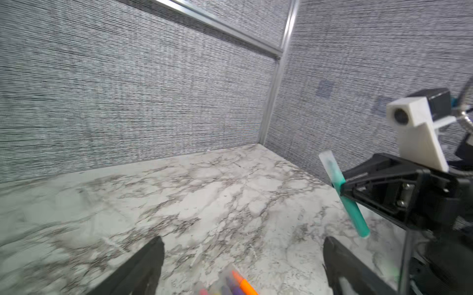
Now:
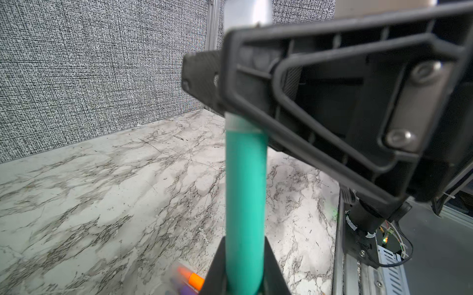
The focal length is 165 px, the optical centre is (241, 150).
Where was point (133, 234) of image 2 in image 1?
[200, 233]
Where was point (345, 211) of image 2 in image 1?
[410, 275]
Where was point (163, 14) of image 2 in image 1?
[241, 72]
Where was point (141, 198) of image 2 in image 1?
[207, 207]
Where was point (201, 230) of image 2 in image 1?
[251, 246]
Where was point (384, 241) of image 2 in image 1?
out of view
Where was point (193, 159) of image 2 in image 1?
[247, 184]
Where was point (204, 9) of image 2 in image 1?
[272, 67]
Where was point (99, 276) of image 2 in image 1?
[177, 256]
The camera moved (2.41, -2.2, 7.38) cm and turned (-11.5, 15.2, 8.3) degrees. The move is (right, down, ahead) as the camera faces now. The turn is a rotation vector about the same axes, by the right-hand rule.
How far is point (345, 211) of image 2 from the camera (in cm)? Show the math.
Same point in image 1: (410, 275)
Lens distortion: small, but non-square pixels can throw off triangulation
Depth ~ 44.9 cm
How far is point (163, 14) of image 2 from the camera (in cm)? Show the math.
Same point in image 1: (241, 72)
Lens distortion: small, but non-square pixels can throw off triangulation
Depth ~ 57.9 cm
